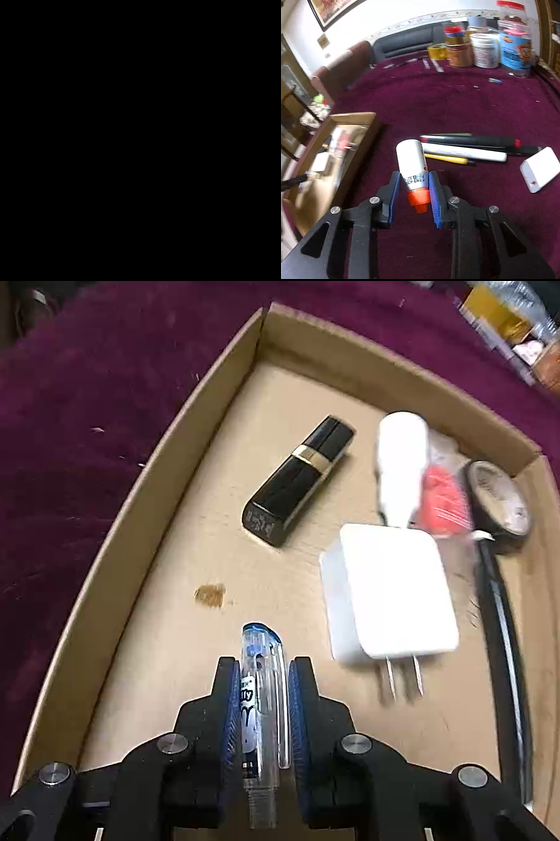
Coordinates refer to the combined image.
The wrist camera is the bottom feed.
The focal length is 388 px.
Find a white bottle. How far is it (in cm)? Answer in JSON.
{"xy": [400, 469], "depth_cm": 16.8}
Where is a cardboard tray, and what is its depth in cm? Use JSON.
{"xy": [158, 519], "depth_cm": 13.7}
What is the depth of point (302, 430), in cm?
19.0
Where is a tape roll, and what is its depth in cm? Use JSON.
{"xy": [501, 506], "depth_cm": 20.9}
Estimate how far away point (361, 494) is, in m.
0.180
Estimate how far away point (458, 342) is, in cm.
32.1
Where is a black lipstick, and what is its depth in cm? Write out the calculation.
Location: (299, 481)
Opposite edges: (280, 465), (316, 491)
Size in the image = sqrt((316 - 280)**2 + (491 - 465)**2) = 44 px
Real size ~ 1.8 cm
Depth = focal length * real size / size in the image = 388 * 1.8 / 44 = 15.9 cm
